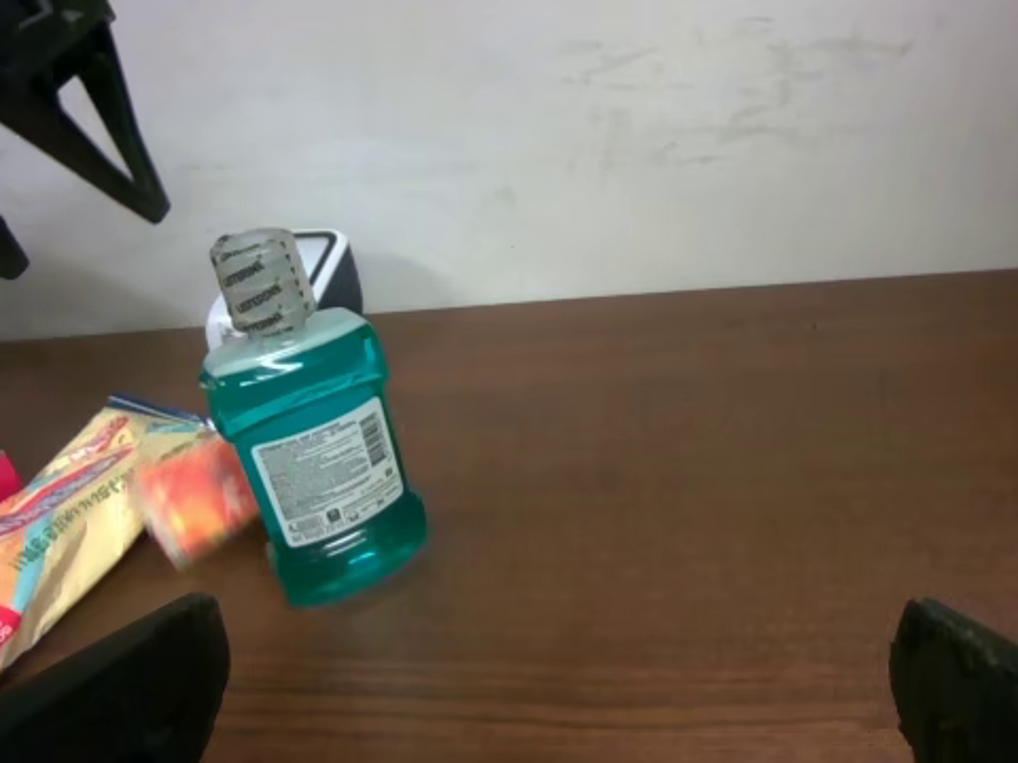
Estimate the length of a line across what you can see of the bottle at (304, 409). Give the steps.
Physical size: about 6.8 cm
Edges: (225, 436), (384, 383)
Size in pixels = sqrt((384 - 225)^2 + (436 - 383)^2) = 168 px
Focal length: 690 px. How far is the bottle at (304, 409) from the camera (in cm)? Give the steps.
Depth = focal length * physical size / size in pixels = 690 * 6.8 / 168 = 27.9 cm
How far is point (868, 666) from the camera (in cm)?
27.5
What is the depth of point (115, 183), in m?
0.276
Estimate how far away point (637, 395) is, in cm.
47.5
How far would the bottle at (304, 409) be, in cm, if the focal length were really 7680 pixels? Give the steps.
Depth = focal length * physical size / size in pixels = 7680 * 6.8 / 168 = 310.9 cm
